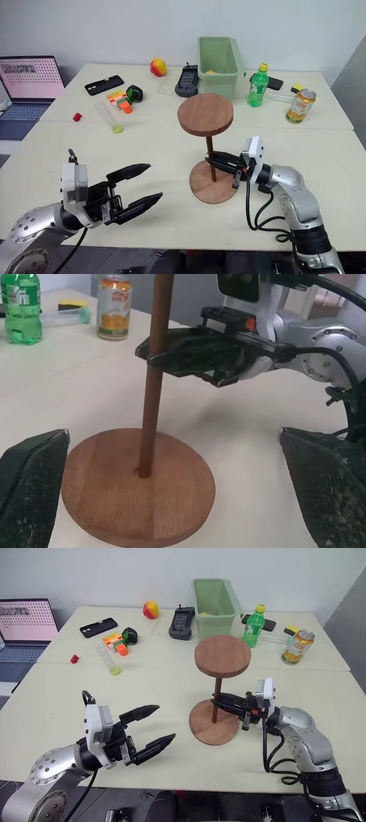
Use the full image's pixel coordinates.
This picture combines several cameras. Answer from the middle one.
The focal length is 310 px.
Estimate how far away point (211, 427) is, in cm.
37.2
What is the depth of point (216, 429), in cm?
37.2
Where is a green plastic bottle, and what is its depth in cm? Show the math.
Location: (20, 296)
Opposite edges: (1, 293), (40, 291)
Size in pixels = sqrt((40 - 1)^2 + (293 - 291)^2) = 39 px
Physical size ≈ 5.8 cm
Depth = focal length * physical size / size in pixels = 310 * 5.8 / 39 = 46.1 cm
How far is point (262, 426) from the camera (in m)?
0.39
